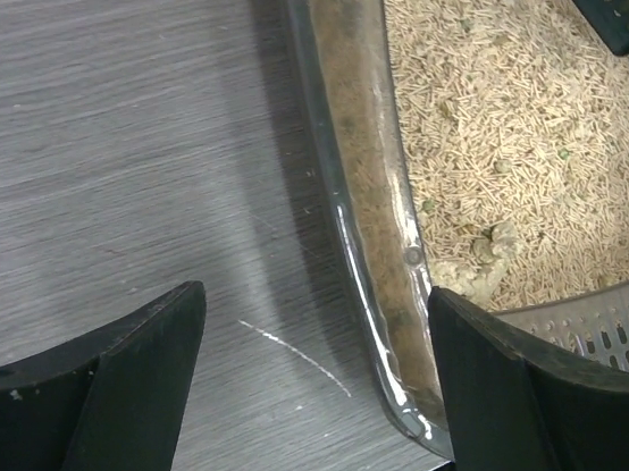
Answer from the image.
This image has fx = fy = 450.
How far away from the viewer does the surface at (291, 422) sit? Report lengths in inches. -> That's 9.8 in.
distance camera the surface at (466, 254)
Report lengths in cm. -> 26.4 cm, roughly.
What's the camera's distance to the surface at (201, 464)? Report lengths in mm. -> Approximately 237 mm.
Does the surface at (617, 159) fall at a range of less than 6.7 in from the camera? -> No.
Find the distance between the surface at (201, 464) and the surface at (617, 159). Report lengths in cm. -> It's about 32.4 cm.
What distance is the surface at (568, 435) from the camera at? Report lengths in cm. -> Its depth is about 6.5 cm.
